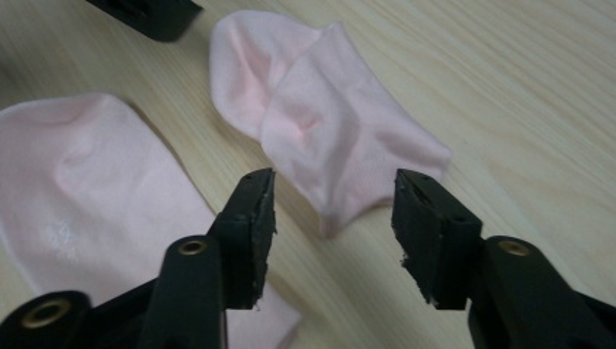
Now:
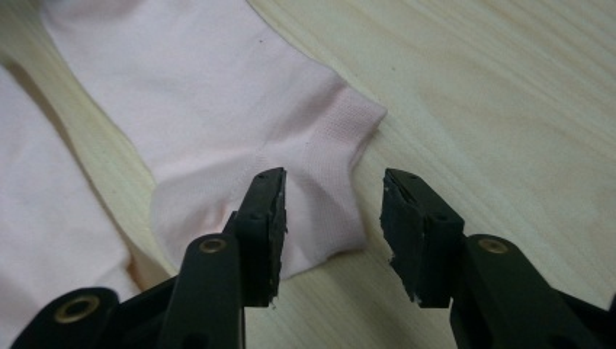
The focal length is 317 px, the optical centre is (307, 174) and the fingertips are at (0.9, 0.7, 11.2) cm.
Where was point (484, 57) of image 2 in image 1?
[539, 139]
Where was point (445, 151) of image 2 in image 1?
[509, 214]
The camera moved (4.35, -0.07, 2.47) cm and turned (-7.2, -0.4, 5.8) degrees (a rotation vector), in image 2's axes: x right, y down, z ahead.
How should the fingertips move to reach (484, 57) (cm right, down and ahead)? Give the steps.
Match in image 1: (539, 139)
Lens distortion: small
Corrected for the turn = (539, 139) rotated by (7.2, 0.4, -5.8) degrees = (542, 73)
Disparity in x = 542 - 484 = 58 px
Pixels from centre = 542 - 307 = 235 px
Depth = (focal length · move right - pixels from centre · move ahead) / disparity = (317 · 4.35 - 235 · 2.47) / 58 = (1378.95 - 580.45) / 58 = 798.5 / 58 = 13.8 cm
Right of the camera = (x - centre x) · depth / focal length = (484 - 307) · 13.8 / 317 = 7.7 cm
Down from the camera = (y - centre y) · depth / focal length = (57 - 174) · 13.8 / 317 = -5.1 cm
From the fingertips = (right, down, depth) - fingertips = (7.7, -5.1, 13.8) - (0.9, 0.7, 11.2) = (6.8, -5.8, 2.6) cm
If I closed now, would that point be between the fingertips? no
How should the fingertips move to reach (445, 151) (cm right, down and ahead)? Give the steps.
Match in image 1: (509, 214)
Lens distortion: small
Corrected for the turn = (509, 214) rotated by (7.2, 0.4, -5.8) degrees = (512, 153)
Disparity in x = 512 - 445 = 67 px
Pixels from centre = 512 - 307 = 205 px
Depth = (focal length · move right - pixels from centre · move ahead) / disparity = (317 · 4.35 - 205 · 2.47) / 67 = (1378.95 - 506.35) / 67 = 872.6 / 67 = 13.0 cm
Right of the camera = (x - centre x) · depth / focal length = (445 - 307) · 13.0 / 317 = 5.7 cm
Down from the camera = (y - centre y) · depth / focal length = (151 - 174) · 13.0 / 317 = -0.9 cm
From the fingertips = (right, down, depth) - fingertips = (5.7, -0.9, 13.0) - (0.9, 0.7, 11.2) = (4.8, -1.6, 1.8) cm
If I closed now, would that point be between the fingertips? no
